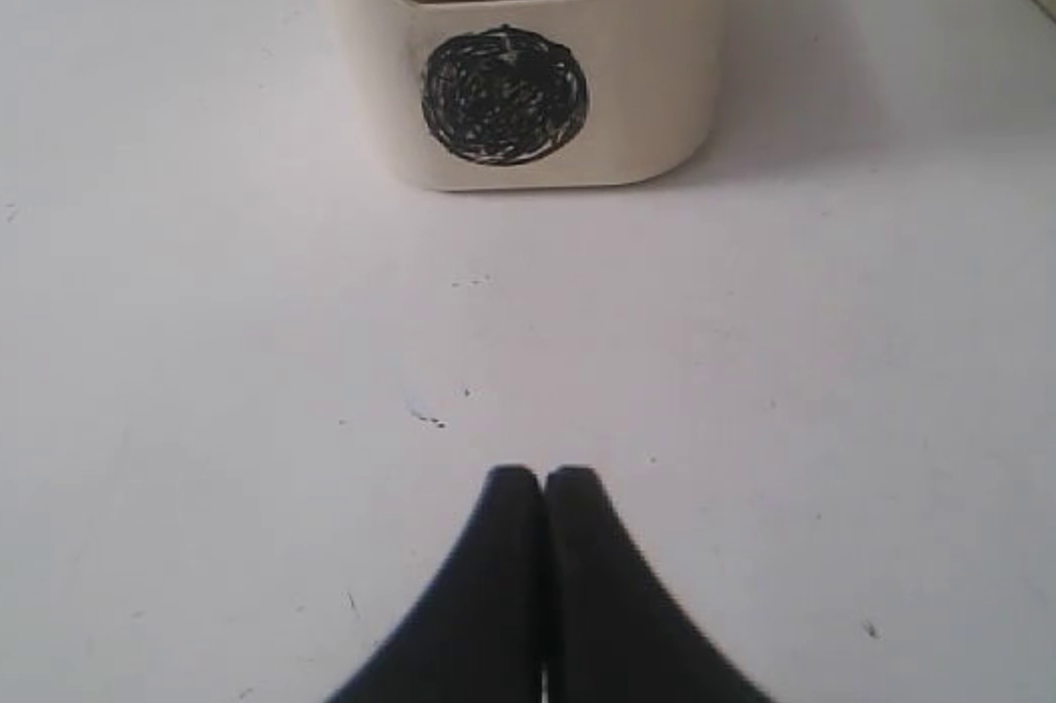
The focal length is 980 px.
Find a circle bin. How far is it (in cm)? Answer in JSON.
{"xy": [524, 7], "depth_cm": 36.2}
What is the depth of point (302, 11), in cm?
60.9
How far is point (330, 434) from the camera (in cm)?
33.2
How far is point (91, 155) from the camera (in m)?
0.50
